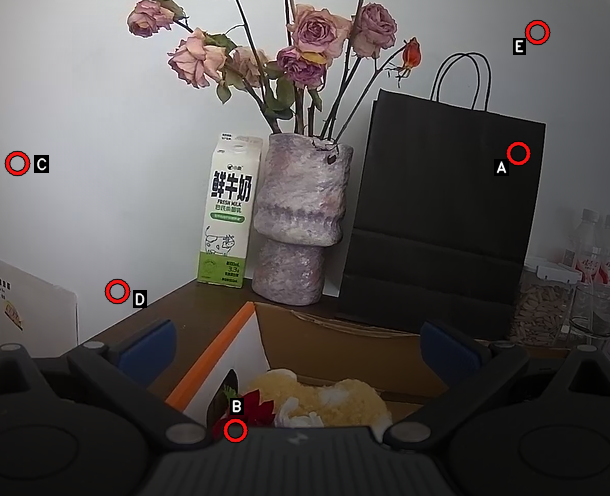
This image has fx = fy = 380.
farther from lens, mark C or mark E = mark C
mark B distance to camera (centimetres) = 6.1
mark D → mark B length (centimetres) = 77.9
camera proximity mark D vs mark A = mark A
